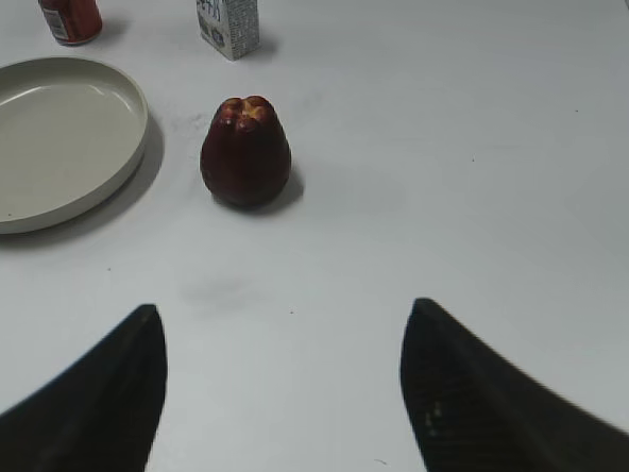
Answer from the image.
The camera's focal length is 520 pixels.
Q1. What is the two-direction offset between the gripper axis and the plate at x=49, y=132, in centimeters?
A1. It's 20.7 centimeters left and 3.8 centimeters down.

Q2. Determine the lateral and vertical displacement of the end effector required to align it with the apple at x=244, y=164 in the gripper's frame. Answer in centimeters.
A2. You'd move 2.5 centimeters left and 3.5 centimeters down.

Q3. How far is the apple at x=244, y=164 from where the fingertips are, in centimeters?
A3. About 26.6 centimeters.

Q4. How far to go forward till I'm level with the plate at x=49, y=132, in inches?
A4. 14.9 inches along the approach axis.

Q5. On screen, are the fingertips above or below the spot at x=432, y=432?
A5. In the image, the fingertips are above the spot at x=432, y=432.

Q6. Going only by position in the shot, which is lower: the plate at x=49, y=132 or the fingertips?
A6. In the shot, the fingertips appear lower than the plate at x=49, y=132.

